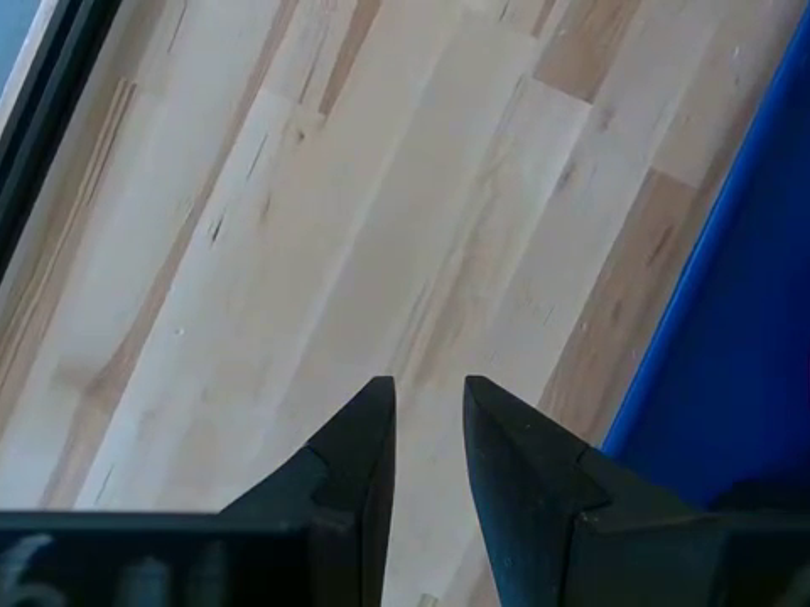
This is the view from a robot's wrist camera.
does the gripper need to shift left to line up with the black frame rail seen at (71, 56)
Yes
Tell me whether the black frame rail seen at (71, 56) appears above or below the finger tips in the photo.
In the photo, the black frame rail seen at (71, 56) is above the finger tips.
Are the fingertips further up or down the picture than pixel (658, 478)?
In the picture, the fingertips appear further up.
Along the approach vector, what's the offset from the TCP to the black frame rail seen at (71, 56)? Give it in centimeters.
24.7cm from the fingertips.
